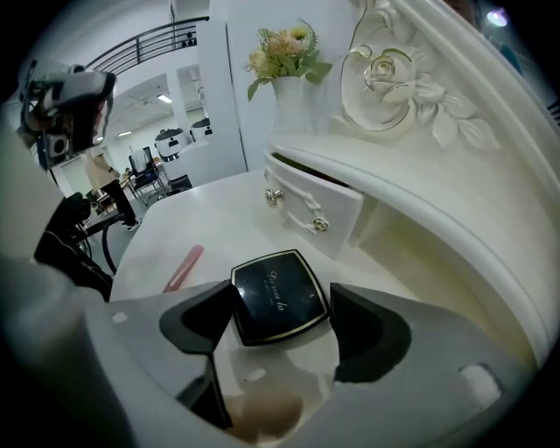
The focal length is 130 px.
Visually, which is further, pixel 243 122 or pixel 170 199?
pixel 243 122

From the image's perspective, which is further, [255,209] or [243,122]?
[243,122]

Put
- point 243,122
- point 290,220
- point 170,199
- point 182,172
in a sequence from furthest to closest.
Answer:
point 182,172
point 243,122
point 170,199
point 290,220

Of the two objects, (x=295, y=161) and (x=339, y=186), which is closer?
(x=339, y=186)

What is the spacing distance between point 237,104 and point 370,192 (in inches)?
50.73

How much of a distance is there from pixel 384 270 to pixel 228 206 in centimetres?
23.5

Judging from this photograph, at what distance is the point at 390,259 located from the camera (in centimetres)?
11.8

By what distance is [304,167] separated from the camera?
0.392 ft

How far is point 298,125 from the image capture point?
228 millimetres

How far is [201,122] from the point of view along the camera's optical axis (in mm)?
1850

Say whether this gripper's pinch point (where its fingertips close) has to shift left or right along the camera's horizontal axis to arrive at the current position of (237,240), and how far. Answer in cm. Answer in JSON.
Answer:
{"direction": "left", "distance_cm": 4.6}

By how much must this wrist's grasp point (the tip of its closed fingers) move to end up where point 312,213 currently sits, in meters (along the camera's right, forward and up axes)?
(0.036, 0.008, 0.060)

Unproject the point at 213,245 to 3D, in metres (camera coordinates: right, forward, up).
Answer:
(-0.084, 0.153, -0.031)

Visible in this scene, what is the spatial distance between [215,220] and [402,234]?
0.27m

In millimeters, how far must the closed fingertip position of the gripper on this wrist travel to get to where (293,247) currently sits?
50

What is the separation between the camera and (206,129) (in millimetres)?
1871

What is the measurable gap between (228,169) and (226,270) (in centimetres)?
133.7

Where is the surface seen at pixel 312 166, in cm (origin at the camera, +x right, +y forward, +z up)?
(2.7, 10.3, 4.4)

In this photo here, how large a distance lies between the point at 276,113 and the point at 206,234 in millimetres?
265

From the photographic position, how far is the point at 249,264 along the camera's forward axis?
0.10m

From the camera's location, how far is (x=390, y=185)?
0.06 meters

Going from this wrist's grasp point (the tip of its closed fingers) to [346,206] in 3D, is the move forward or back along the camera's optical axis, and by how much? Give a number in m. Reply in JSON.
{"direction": "back", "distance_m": 0.019}

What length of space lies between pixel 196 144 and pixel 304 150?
4.979ft

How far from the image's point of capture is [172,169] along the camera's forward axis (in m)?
1.86

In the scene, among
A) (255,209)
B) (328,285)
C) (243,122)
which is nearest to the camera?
(328,285)

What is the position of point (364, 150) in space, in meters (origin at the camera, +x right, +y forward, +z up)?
(0.090, 0.118, 0.076)

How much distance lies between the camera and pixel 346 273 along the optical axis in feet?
0.38
